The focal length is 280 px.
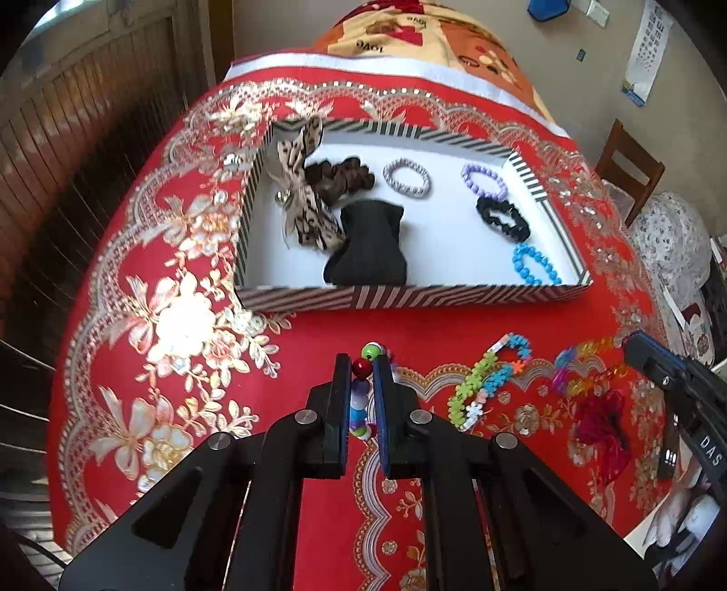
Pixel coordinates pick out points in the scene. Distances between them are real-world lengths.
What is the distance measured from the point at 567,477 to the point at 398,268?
243 millimetres

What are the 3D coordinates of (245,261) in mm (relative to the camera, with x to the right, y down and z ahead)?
(-82, -26, 189)

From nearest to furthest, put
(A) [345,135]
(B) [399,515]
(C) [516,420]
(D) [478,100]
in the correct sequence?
(B) [399,515] → (C) [516,420] → (A) [345,135] → (D) [478,100]

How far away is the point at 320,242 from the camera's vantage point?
218mm

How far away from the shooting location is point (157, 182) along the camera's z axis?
0.828 ft

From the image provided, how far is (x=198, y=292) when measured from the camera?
20.0cm

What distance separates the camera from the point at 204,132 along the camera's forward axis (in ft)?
1.000

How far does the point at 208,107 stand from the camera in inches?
12.71

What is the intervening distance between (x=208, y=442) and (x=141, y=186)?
340 millimetres

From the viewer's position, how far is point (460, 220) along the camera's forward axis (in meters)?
0.271

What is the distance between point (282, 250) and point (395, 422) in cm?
17.9

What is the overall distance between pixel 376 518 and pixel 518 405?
14.0 cm

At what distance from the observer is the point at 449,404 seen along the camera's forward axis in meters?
0.183

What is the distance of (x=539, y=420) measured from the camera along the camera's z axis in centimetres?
18.6

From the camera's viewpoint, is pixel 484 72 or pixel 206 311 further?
pixel 484 72

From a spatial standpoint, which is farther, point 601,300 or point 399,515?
point 601,300

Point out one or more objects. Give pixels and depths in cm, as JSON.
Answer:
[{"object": "cloth", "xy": [318, 332], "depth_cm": 20.0}]

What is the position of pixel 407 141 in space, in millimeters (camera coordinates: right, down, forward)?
(60, -197, 310)
